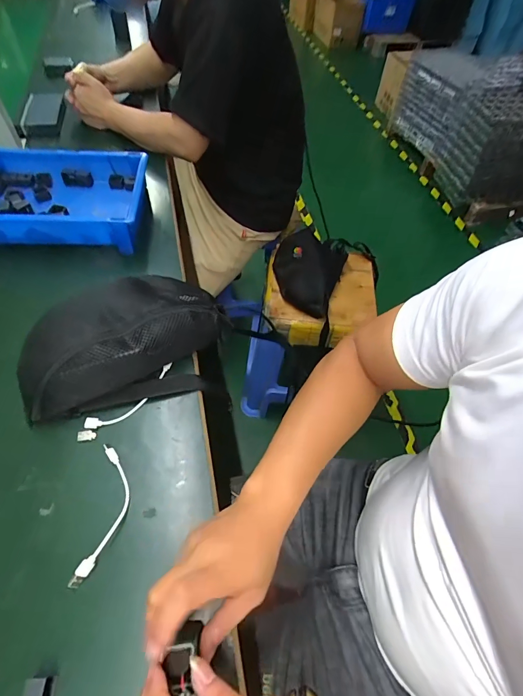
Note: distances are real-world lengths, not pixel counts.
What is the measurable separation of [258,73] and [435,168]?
155.8 cm

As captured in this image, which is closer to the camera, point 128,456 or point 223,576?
point 223,576

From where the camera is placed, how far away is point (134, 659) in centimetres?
33.8

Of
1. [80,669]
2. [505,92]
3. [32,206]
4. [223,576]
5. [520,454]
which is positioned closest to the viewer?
[520,454]

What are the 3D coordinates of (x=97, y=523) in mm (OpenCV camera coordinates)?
(-177, 189, 389)

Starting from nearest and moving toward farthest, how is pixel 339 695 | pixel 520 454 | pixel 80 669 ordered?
pixel 520 454
pixel 80 669
pixel 339 695

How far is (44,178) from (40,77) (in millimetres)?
652

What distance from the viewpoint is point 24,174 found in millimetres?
682

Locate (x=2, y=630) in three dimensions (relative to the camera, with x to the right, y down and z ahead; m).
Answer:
(-0.238, 0.259, 0.332)

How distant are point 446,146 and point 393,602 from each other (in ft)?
7.069

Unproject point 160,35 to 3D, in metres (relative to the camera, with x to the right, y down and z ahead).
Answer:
(-0.252, -0.782, 0.904)

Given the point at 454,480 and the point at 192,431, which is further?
the point at 192,431

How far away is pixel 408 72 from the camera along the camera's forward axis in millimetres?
1742

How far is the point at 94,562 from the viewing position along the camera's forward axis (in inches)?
14.33

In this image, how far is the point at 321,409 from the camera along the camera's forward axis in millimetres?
437

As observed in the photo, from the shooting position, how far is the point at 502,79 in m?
1.668

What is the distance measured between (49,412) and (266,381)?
817 mm

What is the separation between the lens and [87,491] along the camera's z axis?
0.409 m

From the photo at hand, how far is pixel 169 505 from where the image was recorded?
16.08 inches

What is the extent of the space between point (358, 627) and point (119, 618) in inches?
10.79

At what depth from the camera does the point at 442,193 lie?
2019 mm

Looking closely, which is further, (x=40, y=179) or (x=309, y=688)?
(x=40, y=179)

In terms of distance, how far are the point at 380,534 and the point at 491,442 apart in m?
0.222
